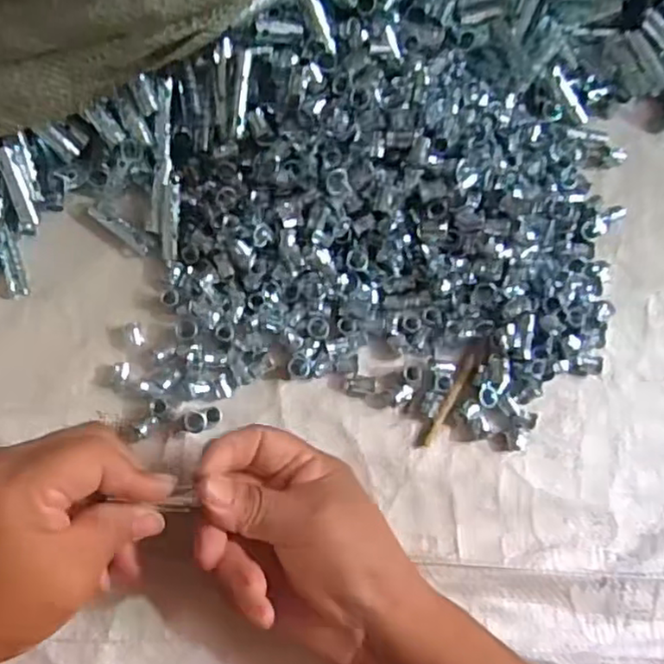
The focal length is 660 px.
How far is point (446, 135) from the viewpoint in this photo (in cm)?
36.8

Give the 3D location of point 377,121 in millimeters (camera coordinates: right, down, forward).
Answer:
(18, -101, 350)

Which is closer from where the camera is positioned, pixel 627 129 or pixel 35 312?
pixel 35 312

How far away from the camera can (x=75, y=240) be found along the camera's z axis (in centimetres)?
34.6

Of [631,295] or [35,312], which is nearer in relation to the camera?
[35,312]

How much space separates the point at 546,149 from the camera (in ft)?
1.40

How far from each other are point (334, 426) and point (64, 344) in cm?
15.3

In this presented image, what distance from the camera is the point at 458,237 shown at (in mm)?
383

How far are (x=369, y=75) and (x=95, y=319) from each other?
185 millimetres

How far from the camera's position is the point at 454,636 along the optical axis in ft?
0.94

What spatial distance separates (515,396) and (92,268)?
24.2 cm

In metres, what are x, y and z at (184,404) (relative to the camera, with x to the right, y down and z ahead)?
(-0.079, 0.039, 0.338)

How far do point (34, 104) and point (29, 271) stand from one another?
8.3 cm

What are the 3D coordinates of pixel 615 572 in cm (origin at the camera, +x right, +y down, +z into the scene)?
(15.2, 13.5, 38.5)

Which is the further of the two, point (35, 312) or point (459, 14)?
point (459, 14)

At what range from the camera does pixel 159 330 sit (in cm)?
34.7

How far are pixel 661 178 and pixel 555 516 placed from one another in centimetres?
21.7

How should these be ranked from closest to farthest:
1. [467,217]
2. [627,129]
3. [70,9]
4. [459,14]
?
[70,9] → [467,217] → [459,14] → [627,129]

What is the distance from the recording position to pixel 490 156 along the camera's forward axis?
1.234ft

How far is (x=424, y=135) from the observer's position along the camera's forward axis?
361 mm

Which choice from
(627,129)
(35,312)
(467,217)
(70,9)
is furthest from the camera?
(627,129)

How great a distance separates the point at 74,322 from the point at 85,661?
0.17 meters

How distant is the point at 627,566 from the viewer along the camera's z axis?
38.7cm
